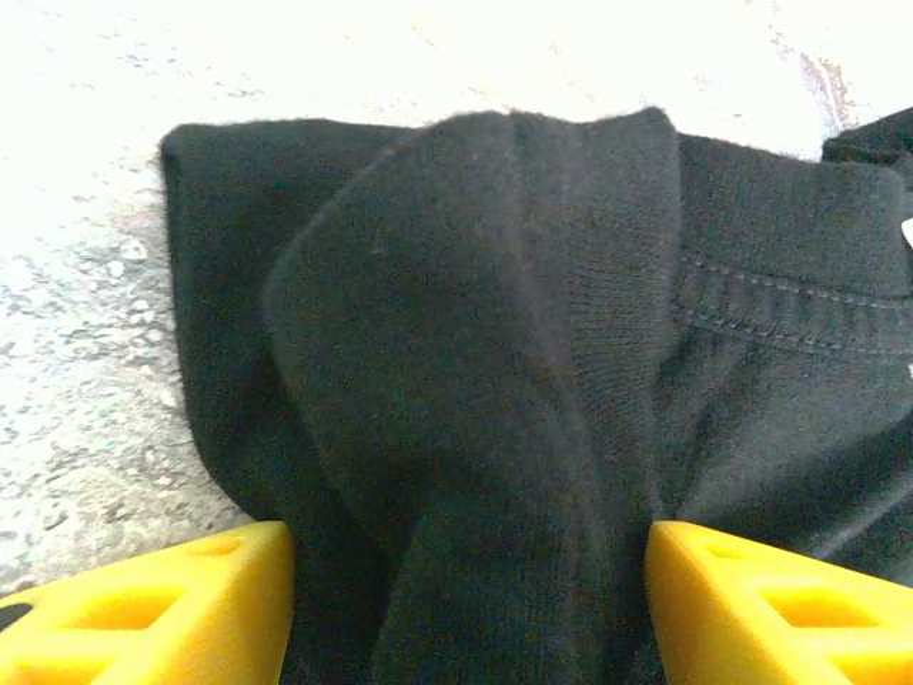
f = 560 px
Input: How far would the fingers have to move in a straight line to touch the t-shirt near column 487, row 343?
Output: 4.3 cm
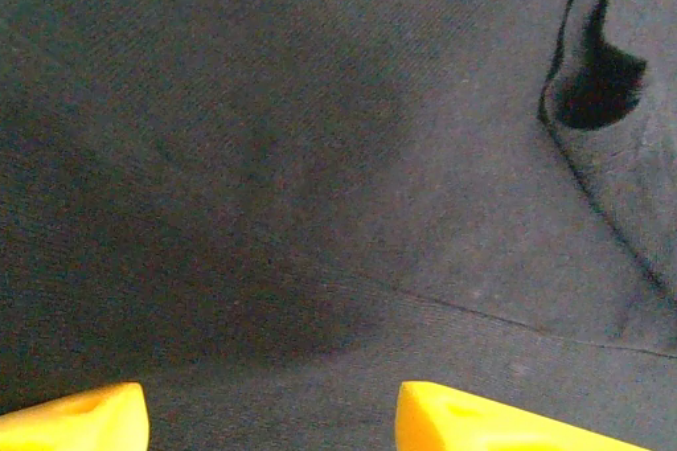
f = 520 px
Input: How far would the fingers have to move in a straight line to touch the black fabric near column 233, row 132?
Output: 5.1 cm
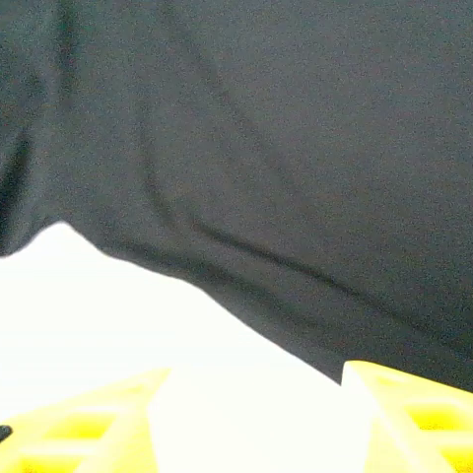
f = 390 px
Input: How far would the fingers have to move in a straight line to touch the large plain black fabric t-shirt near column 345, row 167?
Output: 12.5 cm
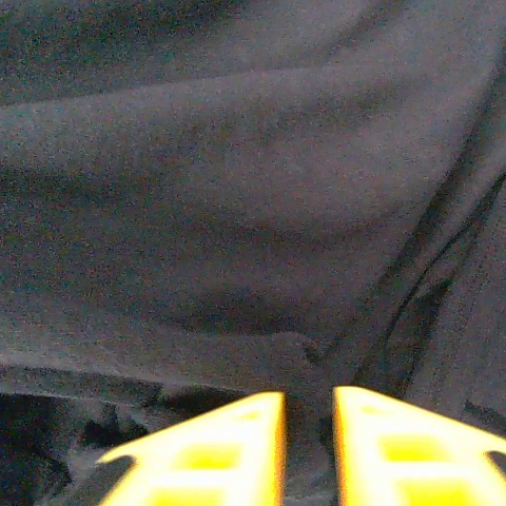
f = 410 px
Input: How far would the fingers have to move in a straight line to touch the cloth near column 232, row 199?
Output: 7.9 cm
